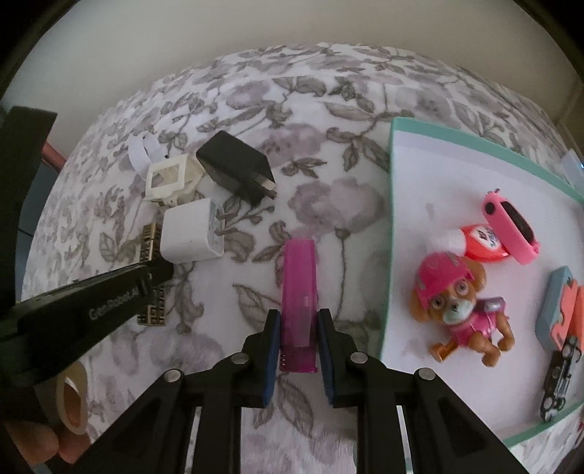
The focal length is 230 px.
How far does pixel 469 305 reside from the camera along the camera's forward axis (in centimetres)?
8.7

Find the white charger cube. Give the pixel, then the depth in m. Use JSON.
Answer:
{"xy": [190, 235], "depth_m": 0.138}

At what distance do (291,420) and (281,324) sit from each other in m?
0.068

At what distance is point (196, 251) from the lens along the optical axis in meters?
0.138

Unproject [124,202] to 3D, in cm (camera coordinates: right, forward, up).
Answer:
(-20.4, 20.4, 6.6)

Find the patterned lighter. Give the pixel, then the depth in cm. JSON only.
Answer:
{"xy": [151, 237], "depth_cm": 14.7}

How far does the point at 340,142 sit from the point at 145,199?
0.673 ft

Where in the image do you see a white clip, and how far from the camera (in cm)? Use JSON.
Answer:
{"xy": [141, 151], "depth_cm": 17.1}

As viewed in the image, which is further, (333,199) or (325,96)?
(325,96)

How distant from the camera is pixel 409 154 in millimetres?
152

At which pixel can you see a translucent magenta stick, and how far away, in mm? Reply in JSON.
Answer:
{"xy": [299, 287], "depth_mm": 125}

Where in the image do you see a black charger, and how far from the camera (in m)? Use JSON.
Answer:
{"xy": [237, 167], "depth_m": 0.135}

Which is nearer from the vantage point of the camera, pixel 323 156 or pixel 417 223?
pixel 417 223

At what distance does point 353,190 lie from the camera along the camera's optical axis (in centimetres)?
15.5

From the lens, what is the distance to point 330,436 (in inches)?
4.24

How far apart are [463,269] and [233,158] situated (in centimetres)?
15.1

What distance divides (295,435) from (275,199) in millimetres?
161

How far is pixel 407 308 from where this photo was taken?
12.2cm

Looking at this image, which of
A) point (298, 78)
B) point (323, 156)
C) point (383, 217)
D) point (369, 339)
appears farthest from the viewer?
point (298, 78)

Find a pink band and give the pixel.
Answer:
(511, 226)

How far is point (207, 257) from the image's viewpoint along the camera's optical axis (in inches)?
5.94

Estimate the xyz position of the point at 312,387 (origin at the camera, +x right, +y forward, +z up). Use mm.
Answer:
(10, 121, -80)

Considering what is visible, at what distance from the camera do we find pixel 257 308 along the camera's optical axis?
0.466 feet
